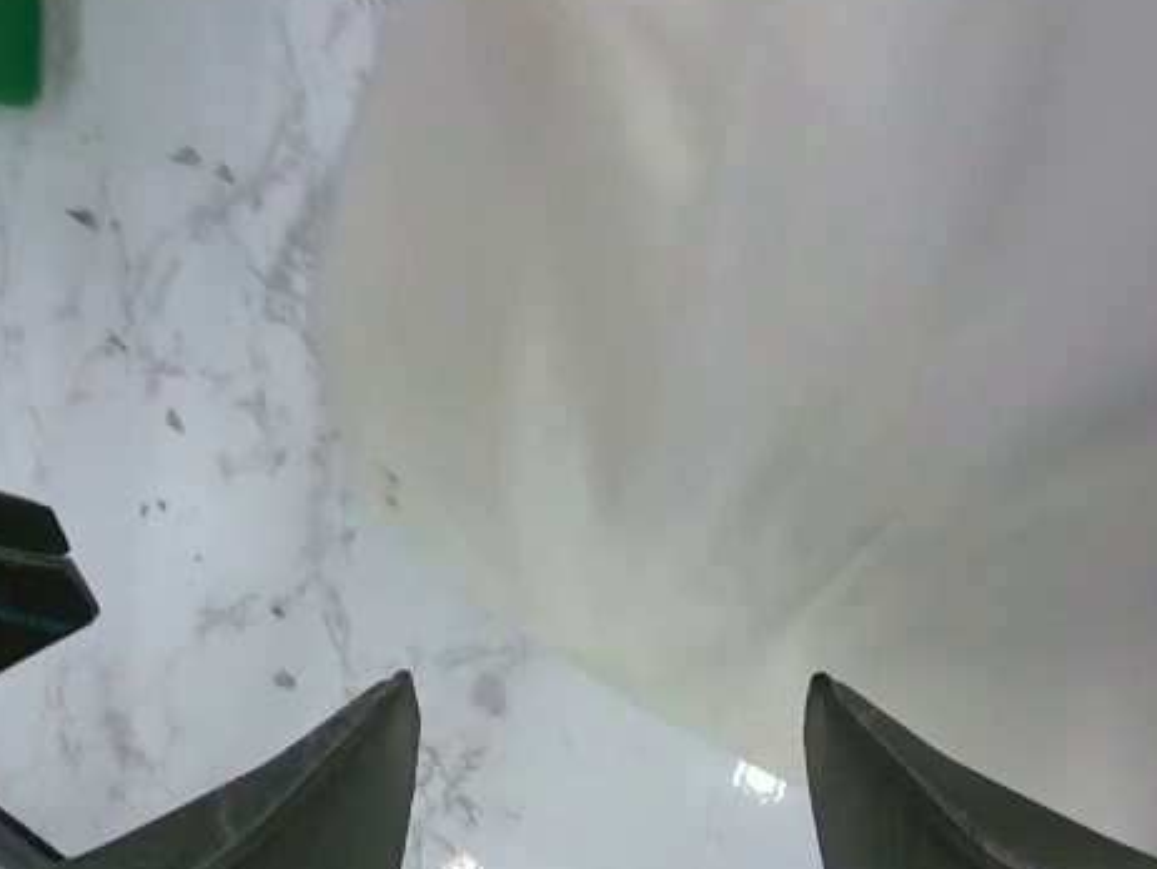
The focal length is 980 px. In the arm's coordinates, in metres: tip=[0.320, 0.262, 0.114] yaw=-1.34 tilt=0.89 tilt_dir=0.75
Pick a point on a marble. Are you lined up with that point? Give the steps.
Marble: at (71, 276)
Where the gripper would land if lowered straight down: (834, 606)
Offset right in the picture ~ -0.307 m
Offset up in the picture ~ 0.104 m
Picture right, in the arm's axes = (cos(yaw), sin(yaw)) = (cos(-1.34), sin(-1.34)) = (0.229, -0.973)
Picture up, in the arm's axes = (-sin(yaw), cos(yaw)) = (0.973, 0.229)
Move = offset right * picture right + offset up * picture up = -0.307 * (0.229, -0.973) + 0.104 * (0.973, 0.229) = (0.031, 0.323) m
New position = tip + move = (0.320, 0.262) + (0.031, 0.323) = (0.351, 0.585) m
Distance to move = sqrt(0.031**2 + 0.323**2) = 0.324 m
Lined up (within 0.02 m)? 0.324 >= 0.02, so no
